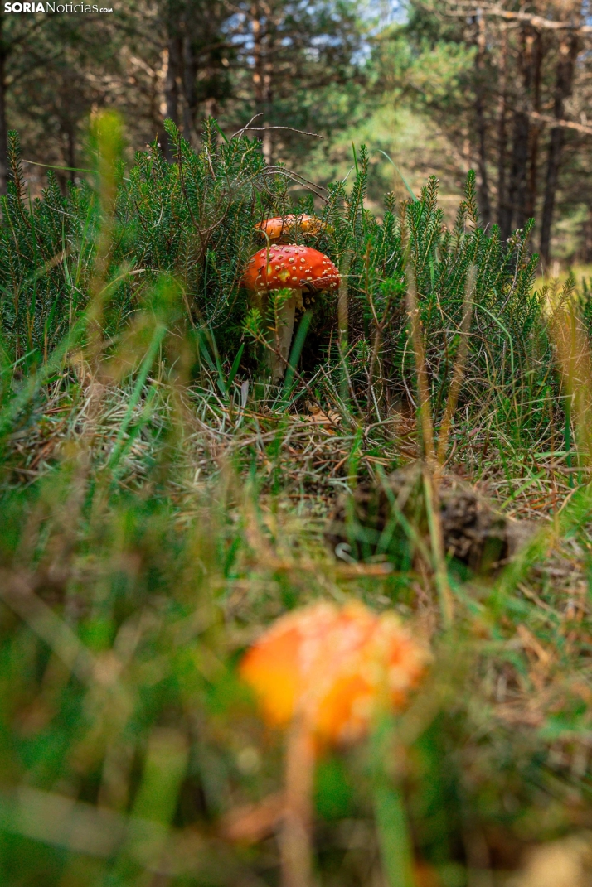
[request] How wide is the small orange mushroom cap at pixel (332,669), for grasping purposes? A rough figure will do.
[reply] Something like 3 inches.
[request] Which of these two is further from the camera: the small orange mushroom cap at pixel (332,669), the fly agaric mushroom at pixel (293,279)?
[reply] Probably the fly agaric mushroom.
[request] Teleop here, how wide is the fly agaric mushroom at pixel (293,279) so I can set the jaws? A rough figure will do.
[reply] About 4 inches, judging by the image.
[request] How long is the fly agaric mushroom at pixel (293,279)? A rough figure will do.
[reply] close to 6 inches
[request] dist the fly agaric mushroom at pixel (293,279) to the small orange mushroom cap at pixel (332,669)? A rough figure will do.
[reply] I'd say 19 inches.
[request] distance from camera to the mushroom stem at pixel (283,335)? A rough figure will do.
[reply] It's roughly 36 inches from the lens.
[request] check: width of the mushroom stem at pixel (283,335) < 0.3 inches? (Y/N)
[reply] N
